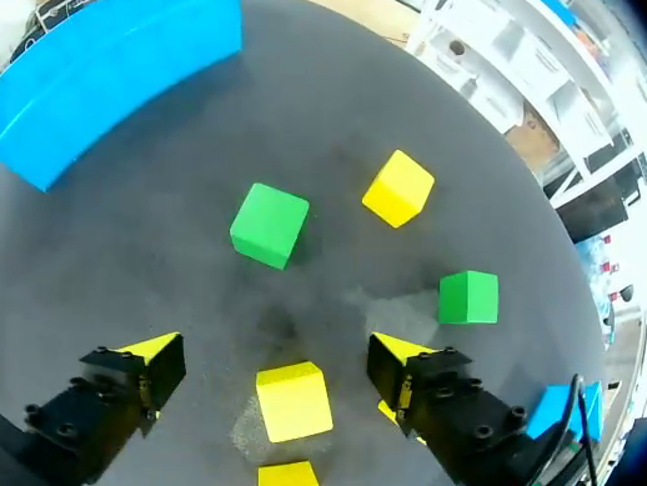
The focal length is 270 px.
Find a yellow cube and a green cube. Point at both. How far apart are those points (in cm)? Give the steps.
Yellow cube: pixel (292, 399), depth ≈ 9.5 cm
Green cube: pixel (271, 224), depth ≈ 11.8 cm
Offset across the image ≈ 7.3 cm
Depth offset = 11.8 - 9.5 = 2.3 cm
Straight-line distance = √(offset across the image² + depth offset²) = √(7.3² + 2.3²) = 7.7 cm
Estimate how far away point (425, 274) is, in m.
0.145
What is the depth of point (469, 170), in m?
0.171
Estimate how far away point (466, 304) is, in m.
0.118
